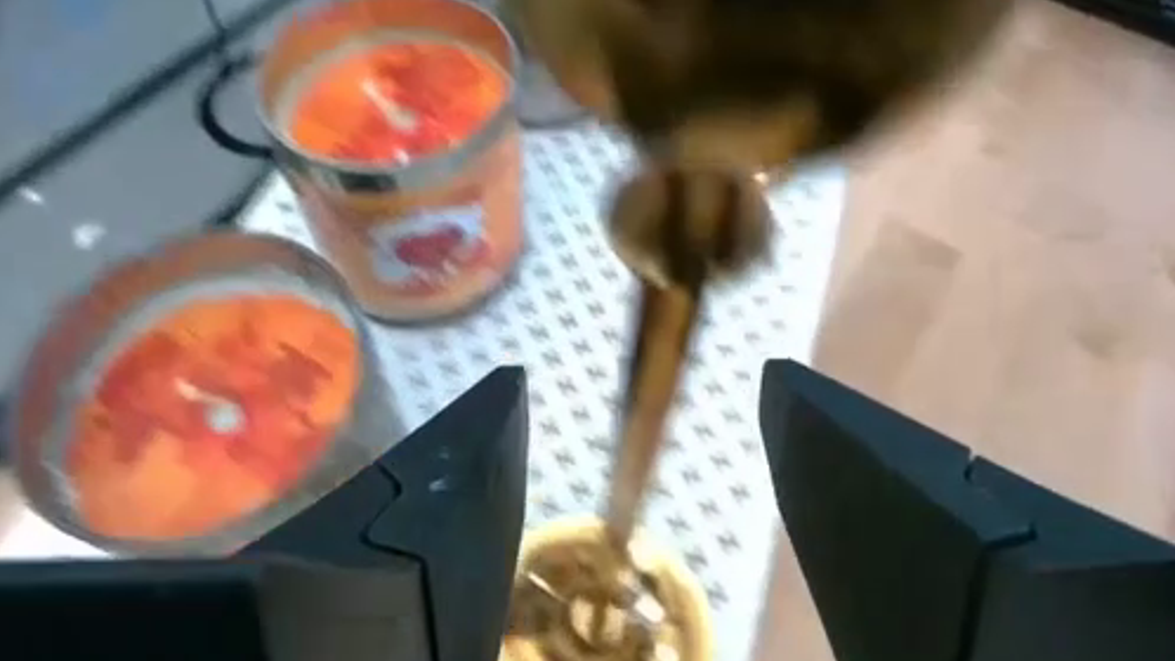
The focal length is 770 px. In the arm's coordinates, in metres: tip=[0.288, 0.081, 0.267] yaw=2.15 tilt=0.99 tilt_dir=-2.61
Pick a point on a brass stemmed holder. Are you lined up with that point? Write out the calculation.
Brass stemmed holder: pixel (605, 605)
Spot straight below the gripper: (638, 387)
Offset right in the picture ≈ 0.008 m (measured in the arm's xy plane; from this camera angle, the point appears left of the landing spot)
Offset up in the picture ≈ -0.003 m
Picture right, in the arm's axes = (cos(yaw), sin(yaw)) = (cos(2.15), sin(2.15)) = (-0.547, 0.837)
Picture up, in the arm's axes = (-sin(yaw), cos(yaw)) = (-0.837, -0.547)
Move = offset right * picture right + offset up * picture up = 0.008 * (-0.547, 0.837) + (-0.003) * (-0.837, -0.547) = (-0.002, 0.008) m
Target = tip + move = (0.288, 0.081) + (-0.002, 0.008) = (0.286, 0.089) m
Distance to move = sqrt((-0.002)^2 + 0.008^2) = 0.008 m
Lined up (within 0.02 m)? 0.008 < 0.02, so yes
